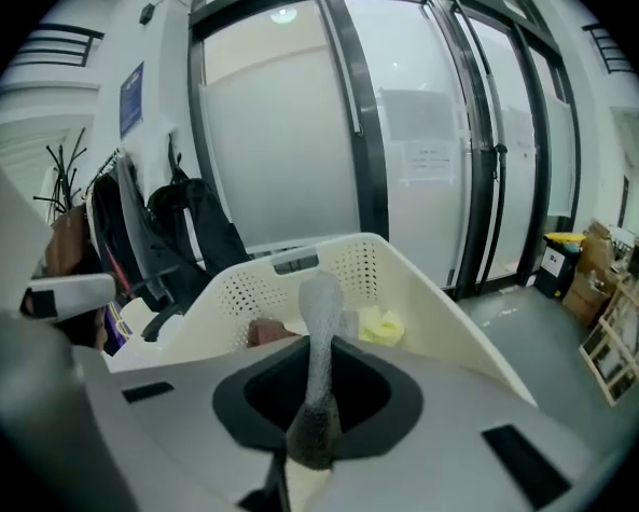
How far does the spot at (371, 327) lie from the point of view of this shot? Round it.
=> 23 centimetres
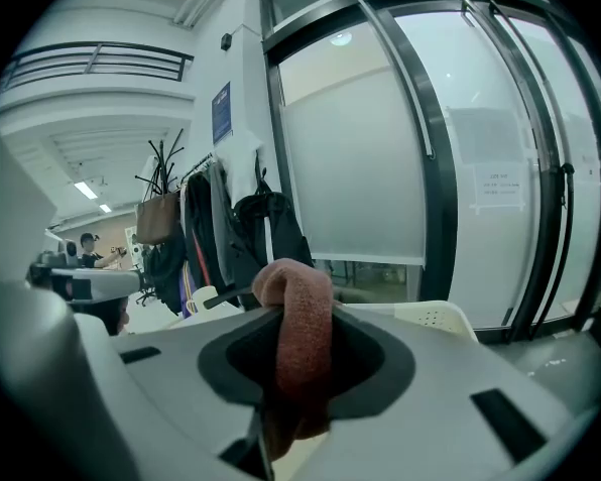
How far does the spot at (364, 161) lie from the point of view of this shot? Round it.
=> 80 centimetres
